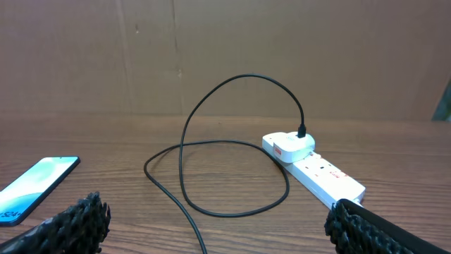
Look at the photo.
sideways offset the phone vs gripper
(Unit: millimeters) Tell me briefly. Approximately 314 millimetres to the left.
